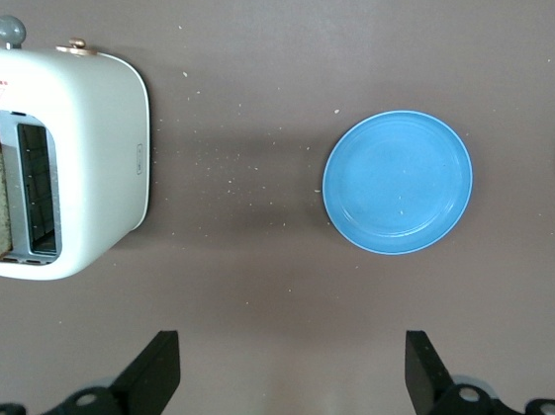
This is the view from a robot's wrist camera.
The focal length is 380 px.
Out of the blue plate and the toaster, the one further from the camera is the blue plate.
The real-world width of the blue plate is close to 200 millimeters.
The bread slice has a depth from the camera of 359 millimeters.
